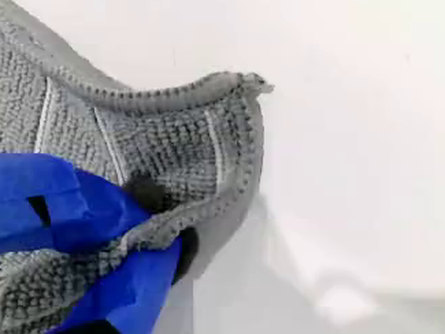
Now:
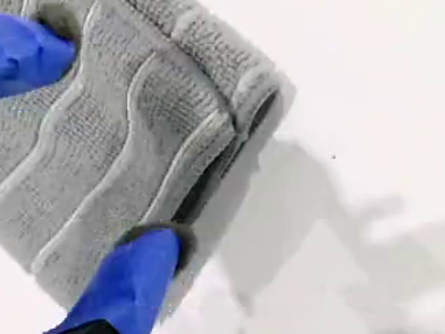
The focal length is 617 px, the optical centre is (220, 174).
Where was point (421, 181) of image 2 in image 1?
out of view
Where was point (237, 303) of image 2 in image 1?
out of view
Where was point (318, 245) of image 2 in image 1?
out of view
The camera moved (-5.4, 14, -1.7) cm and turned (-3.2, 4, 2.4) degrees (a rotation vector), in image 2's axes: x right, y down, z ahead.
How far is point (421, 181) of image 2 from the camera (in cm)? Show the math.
Match in image 1: out of view, so can't triangulate
Depth by eye ~ 17.7 cm
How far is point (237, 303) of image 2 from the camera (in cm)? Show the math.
Match in image 1: out of view, so can't triangulate
Depth by eye ~ 21.1 cm
